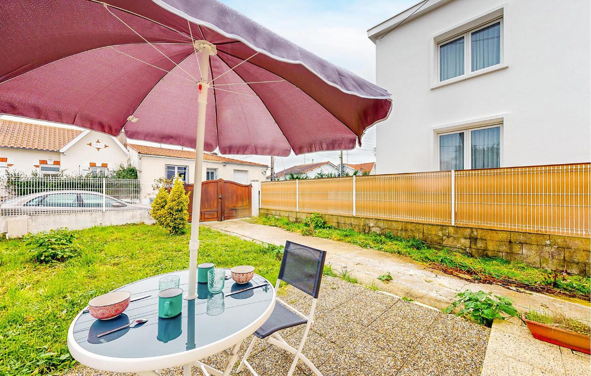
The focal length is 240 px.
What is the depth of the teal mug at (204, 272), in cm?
195.7
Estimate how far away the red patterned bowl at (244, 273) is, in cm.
193.6
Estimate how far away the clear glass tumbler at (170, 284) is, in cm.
172.9
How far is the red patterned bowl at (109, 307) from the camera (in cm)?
140.3
